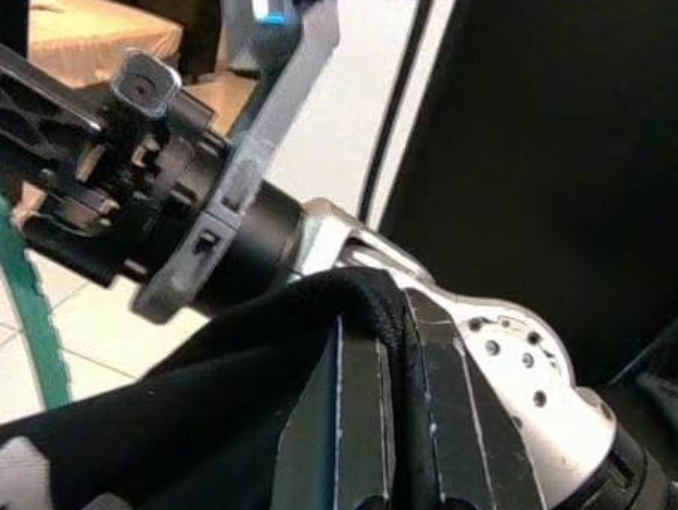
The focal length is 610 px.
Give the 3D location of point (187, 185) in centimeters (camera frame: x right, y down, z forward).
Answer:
(-4.0, -1.8, 15.7)

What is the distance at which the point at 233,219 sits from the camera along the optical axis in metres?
0.164

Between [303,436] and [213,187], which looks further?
[213,187]

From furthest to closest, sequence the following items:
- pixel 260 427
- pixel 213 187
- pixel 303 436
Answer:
pixel 213 187 > pixel 260 427 > pixel 303 436

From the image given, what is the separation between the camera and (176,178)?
0.506 feet

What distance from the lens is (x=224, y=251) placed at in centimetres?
16.6

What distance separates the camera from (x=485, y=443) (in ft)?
0.230

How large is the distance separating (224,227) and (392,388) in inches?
3.67

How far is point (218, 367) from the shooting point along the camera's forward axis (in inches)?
4.46

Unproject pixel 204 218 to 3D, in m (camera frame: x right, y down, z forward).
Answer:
(-0.035, -0.010, 0.159)

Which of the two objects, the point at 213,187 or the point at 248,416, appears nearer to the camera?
the point at 248,416

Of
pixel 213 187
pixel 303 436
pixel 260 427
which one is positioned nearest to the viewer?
pixel 303 436

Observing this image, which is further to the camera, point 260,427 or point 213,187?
point 213,187

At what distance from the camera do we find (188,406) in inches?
4.67

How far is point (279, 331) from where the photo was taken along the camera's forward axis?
11.1 cm

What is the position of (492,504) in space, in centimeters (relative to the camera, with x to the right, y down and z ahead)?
(1.6, 2.6, 6.4)

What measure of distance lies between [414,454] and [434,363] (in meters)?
0.012

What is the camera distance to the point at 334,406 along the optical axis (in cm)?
7.3

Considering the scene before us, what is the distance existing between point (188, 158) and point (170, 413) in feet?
0.220

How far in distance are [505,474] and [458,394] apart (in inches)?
0.45

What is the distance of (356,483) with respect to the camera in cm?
6.4
